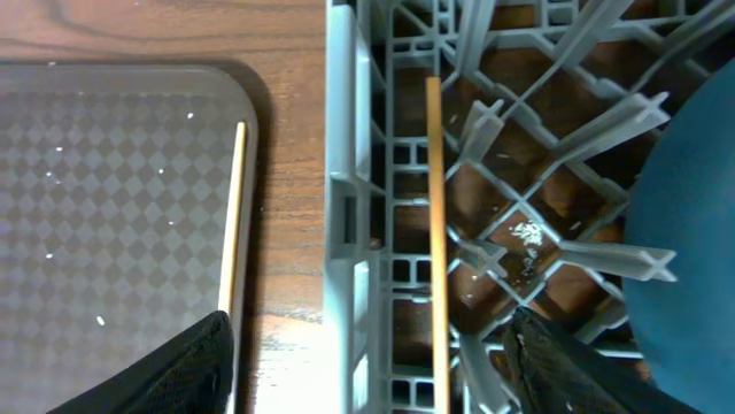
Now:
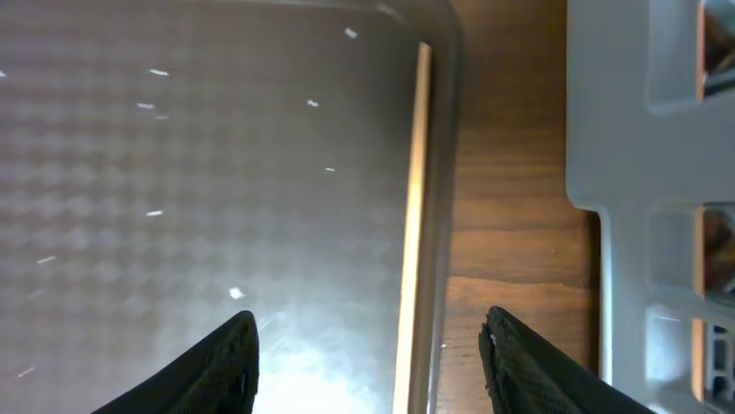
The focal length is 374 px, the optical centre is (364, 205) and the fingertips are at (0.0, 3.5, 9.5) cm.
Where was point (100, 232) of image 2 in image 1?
[12, 270]
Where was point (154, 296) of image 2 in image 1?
[44, 321]
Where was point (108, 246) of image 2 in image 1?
[17, 281]
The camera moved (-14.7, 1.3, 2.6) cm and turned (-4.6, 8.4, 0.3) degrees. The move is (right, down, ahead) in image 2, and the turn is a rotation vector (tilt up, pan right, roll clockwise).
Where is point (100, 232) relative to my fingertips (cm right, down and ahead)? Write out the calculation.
Match in image 1: (12, 270)
Lens distortion: small
Corrected for the turn = (12, 270) rotated by (4.6, -8.4, -0.3) degrees = (-103, 250)
Disparity in x = -103 - 100 = -203 px
Pixels from centre = -103 - 364 = -467 px
Depth = (focal length · move right - pixels from centre · move ahead) / disparity = (374 · (-14.7) - (-467) · 2.6) / (-203) = (-5497.8 - (-1214.2)) / (-203) = -4283.6 / (-203) = 21.1 cm
Right of the camera ≈ -15.1 cm
Down from the camera ≈ 1.6 cm
Offset = (right, down, depth) - fingertips = (-15.1, 1.6, 21.1) - (0.0, 3.5, 9.5) = (-15.1, -1.9, 11.6) cm
Would the fingertips close on that exact spot? no
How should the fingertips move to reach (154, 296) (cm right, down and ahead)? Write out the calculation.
Match in image 1: (44, 321)
Lens distortion: small
Corrected for the turn = (44, 321) rotated by (4.6, -8.4, -0.3) degrees = (-55, 306)
Disparity in x = -55 - 154 = -209 px
Pixels from centre = -55 - 364 = -419 px
Depth = (focal length · move right - pixels from centre · move ahead) / disparity = (374 · (-14.7) - (-419) · 2.6) / (-209) = (-5497.8 - (-1089.4)) / (-209) = -4408.4 / (-209) = 21.1 cm
Right of the camera = (x - centre x) · depth / focal length = (154 - 364) · 21.1 / 374 = -11.8 cm
Down from the camera = (y - centre y) · depth / focal length = (296 - 205) · 21.1 / 374 = 5.1 cm
Offset = (right, down, depth) - fingertips = (-11.8, 5.1, 21.1) - (0.0, 3.5, 9.5) = (-11.8, 1.6, 11.6) cm
Would the fingertips close on that exact spot? no
